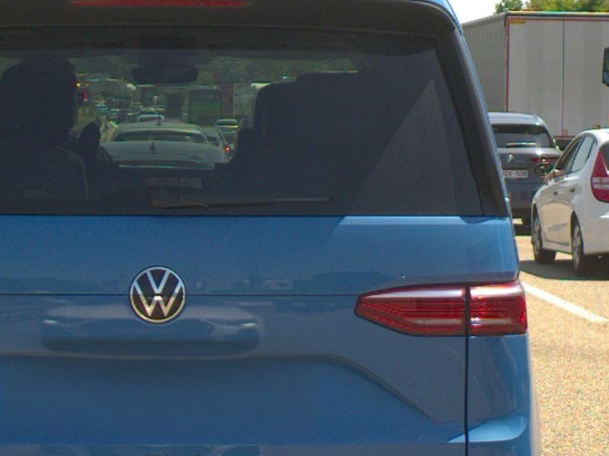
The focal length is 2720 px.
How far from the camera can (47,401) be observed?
6.22 m

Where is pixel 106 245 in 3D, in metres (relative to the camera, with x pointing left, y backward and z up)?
(0.45, -6.16, -0.04)

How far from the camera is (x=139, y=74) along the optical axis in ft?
20.4

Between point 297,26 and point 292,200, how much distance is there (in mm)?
404

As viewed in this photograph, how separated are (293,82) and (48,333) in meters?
0.80

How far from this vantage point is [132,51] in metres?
6.33

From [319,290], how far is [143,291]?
0.41 m

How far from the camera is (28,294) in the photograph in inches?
243

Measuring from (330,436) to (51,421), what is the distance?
2.11 feet

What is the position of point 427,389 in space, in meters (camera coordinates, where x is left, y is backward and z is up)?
(-0.28, -6.27, -0.37)

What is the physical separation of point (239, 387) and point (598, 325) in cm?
1418

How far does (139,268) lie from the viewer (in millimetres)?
6229

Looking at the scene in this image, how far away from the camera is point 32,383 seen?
627cm

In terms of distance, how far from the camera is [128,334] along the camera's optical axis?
6.23m

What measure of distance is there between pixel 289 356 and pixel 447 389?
38 centimetres

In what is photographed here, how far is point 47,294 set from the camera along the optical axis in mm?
6165

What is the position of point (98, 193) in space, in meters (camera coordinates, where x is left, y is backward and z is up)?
(0.48, -6.37, 0.08)

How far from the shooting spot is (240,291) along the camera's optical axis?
20.7ft
